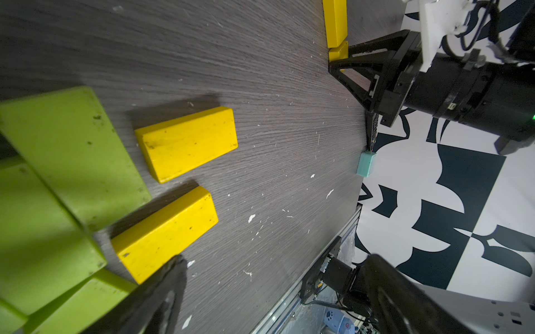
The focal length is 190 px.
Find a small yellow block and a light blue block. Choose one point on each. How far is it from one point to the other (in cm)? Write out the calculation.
Small yellow block: pixel (145, 246), depth: about 11.4 cm
Light blue block: pixel (366, 156), depth: about 50.7 cm
Offset across the image: about 33.8 cm
Depth offset = 50.7 - 11.4 = 39.3 cm
Total distance = sqrt(offset across the image^2 + depth offset^2) = sqrt(33.8^2 + 39.3^2) = 51.8 cm
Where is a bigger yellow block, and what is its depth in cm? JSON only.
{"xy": [335, 27], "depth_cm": 21.9}
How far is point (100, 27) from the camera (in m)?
0.086
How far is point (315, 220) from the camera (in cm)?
37.3
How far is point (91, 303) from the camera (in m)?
0.100
